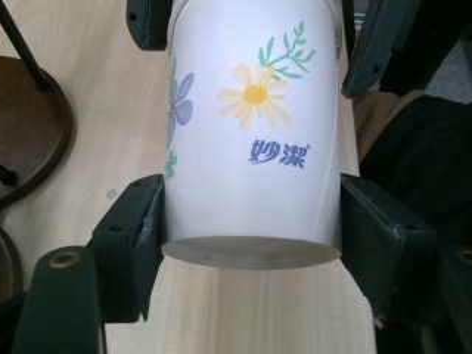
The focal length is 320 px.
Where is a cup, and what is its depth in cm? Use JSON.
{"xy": [251, 173], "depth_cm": 7.2}
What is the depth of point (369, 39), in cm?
10.3
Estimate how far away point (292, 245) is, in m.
0.079
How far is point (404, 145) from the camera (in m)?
0.270
